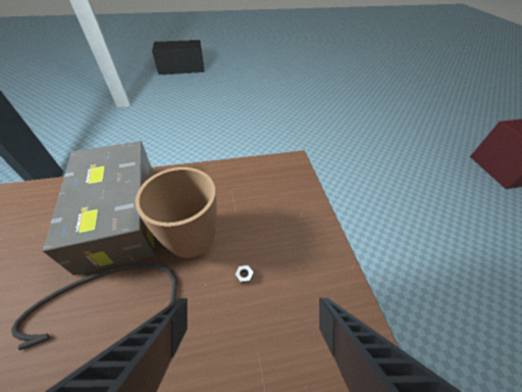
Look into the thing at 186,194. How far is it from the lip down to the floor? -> 0.086 m
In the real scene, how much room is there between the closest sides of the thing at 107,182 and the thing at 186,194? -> 0.006 m
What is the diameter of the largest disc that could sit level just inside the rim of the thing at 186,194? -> 0.082 m
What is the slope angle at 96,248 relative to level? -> 90°
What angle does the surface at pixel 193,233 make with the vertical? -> 4°
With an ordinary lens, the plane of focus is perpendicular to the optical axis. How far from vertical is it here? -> 49°
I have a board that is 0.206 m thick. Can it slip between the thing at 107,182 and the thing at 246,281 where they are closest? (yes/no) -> No
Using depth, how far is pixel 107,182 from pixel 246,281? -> 0.228 m
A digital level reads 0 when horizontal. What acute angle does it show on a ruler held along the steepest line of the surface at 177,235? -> 86°
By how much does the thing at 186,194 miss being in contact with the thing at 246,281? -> 0.051 m
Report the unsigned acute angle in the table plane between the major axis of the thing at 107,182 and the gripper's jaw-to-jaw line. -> 74°
